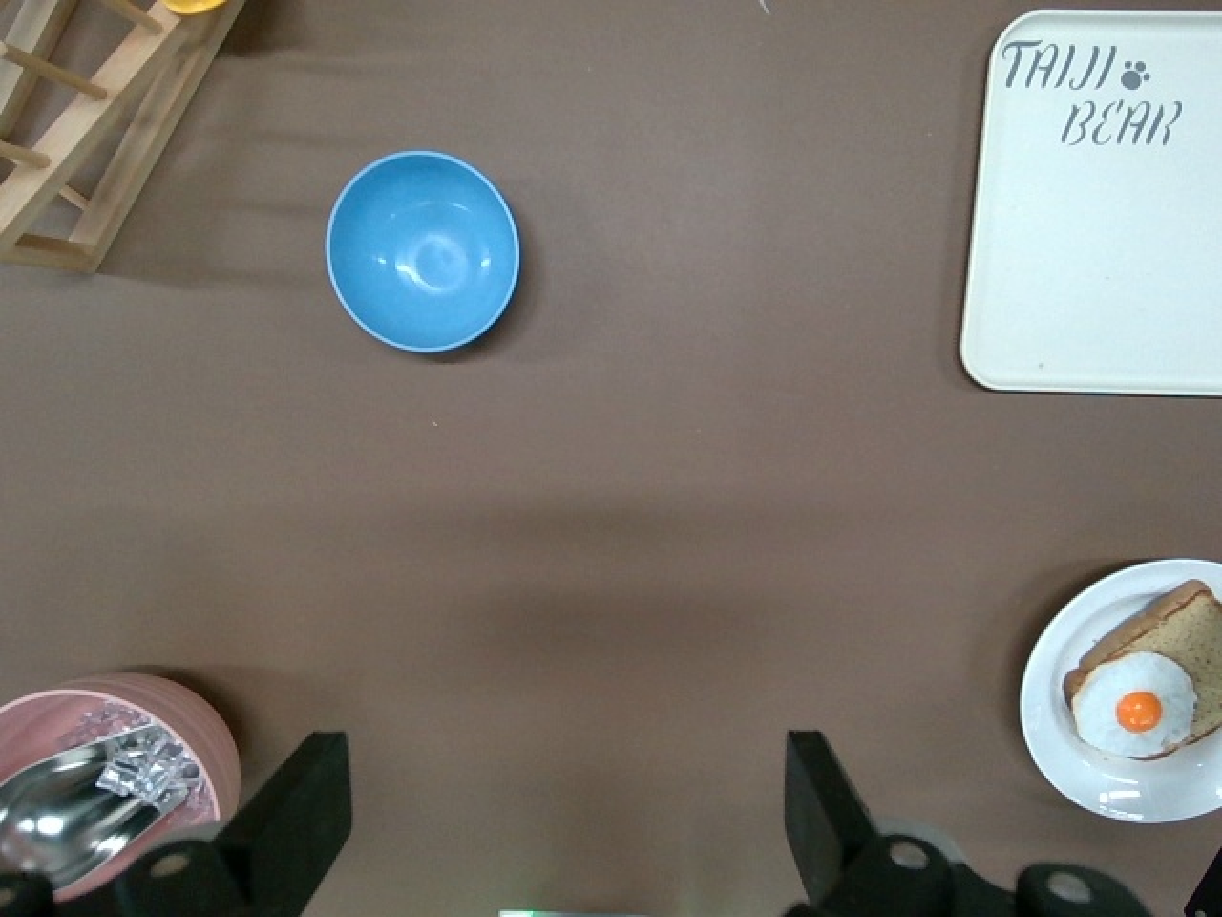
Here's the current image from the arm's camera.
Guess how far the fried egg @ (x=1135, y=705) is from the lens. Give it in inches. 22.5 in
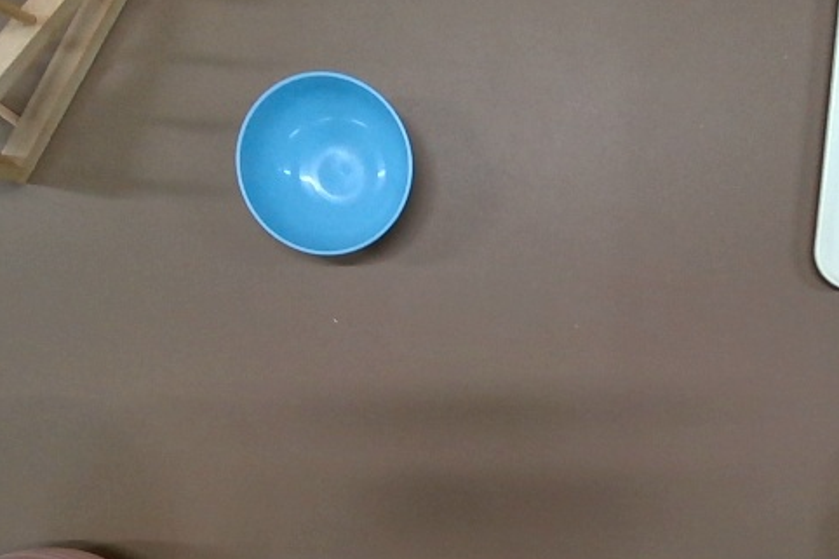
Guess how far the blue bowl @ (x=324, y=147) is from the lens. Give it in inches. 21.4 in
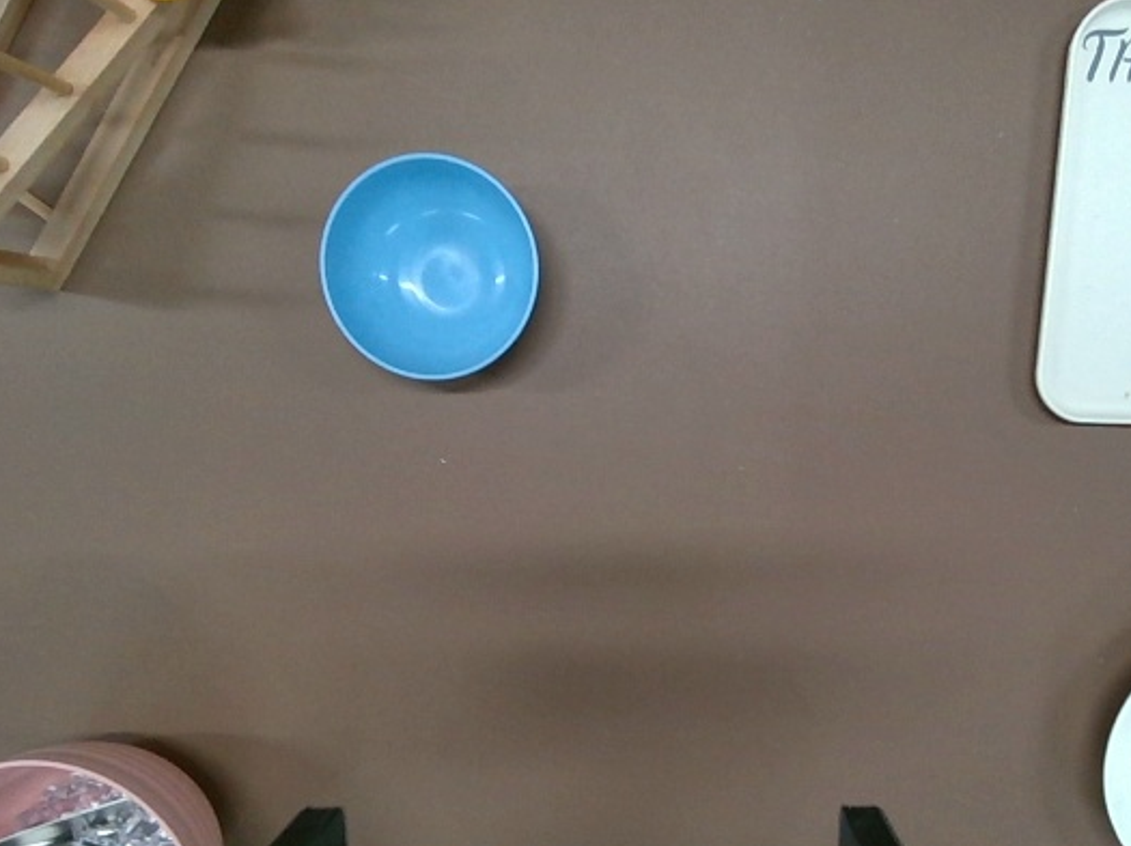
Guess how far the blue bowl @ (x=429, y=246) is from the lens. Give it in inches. 21.4 in
